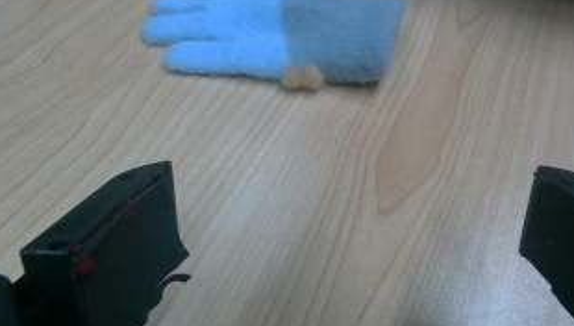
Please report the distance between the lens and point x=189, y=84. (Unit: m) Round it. 0.19
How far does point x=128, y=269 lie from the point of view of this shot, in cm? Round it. 8
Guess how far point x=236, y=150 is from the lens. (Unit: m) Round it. 0.16
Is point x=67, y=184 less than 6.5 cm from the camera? No
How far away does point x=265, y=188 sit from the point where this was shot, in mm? 151
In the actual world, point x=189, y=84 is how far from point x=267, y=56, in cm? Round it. 4
